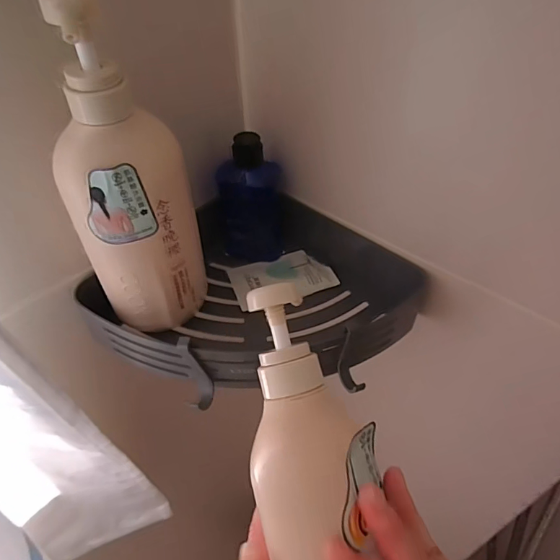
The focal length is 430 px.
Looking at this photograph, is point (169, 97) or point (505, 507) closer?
point (169, 97)

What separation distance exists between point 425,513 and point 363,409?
178 millimetres

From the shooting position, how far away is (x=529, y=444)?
0.58m

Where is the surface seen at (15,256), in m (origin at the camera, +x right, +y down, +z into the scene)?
(-0.203, -0.018, 0.330)

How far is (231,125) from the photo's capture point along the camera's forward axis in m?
0.40

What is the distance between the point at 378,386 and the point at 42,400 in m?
0.49

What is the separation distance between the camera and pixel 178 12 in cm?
33.8

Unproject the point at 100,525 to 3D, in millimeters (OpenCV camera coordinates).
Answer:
(-225, 308, 539)

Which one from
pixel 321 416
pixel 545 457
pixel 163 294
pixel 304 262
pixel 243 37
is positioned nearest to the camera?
pixel 321 416

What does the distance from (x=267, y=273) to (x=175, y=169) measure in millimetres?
167

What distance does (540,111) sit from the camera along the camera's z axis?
416 millimetres

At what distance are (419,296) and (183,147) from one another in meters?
0.25

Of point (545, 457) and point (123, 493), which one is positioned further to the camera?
point (545, 457)

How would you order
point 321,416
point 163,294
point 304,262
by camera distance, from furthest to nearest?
point 304,262, point 163,294, point 321,416

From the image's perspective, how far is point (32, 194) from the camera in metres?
0.34

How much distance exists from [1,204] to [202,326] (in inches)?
7.30

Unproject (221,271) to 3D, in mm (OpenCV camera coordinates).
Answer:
(-60, -8, 439)

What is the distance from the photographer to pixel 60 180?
10.55 inches

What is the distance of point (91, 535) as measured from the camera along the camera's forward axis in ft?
1.76

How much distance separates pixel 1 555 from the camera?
237 mm

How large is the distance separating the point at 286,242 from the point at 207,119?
153 millimetres

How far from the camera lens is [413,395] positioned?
0.66 m

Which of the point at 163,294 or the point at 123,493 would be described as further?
the point at 123,493
